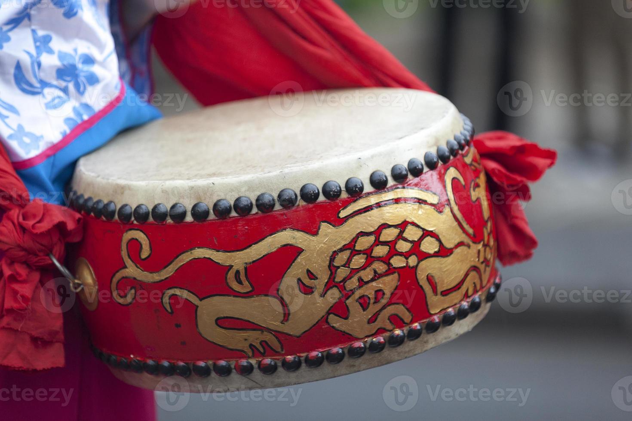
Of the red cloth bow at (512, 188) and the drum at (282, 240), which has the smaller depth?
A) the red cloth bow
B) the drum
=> B
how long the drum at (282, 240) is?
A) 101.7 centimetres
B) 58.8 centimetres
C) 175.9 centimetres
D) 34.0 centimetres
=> D
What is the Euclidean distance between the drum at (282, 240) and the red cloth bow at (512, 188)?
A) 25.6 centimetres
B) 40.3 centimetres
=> A
